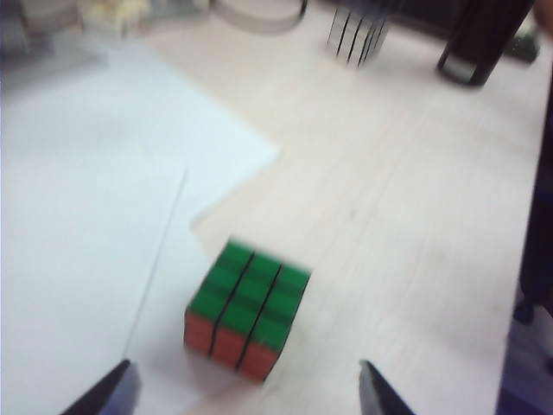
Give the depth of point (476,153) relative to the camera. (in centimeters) 46.0 centimetres
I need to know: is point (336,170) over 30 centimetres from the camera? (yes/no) Yes
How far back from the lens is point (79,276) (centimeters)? 27.6 centimetres
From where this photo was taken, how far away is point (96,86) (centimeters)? 42.0 centimetres
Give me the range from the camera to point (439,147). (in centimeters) 45.6 centimetres
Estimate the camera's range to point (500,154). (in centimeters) 46.7 centimetres
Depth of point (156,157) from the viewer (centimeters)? 36.6 centimetres
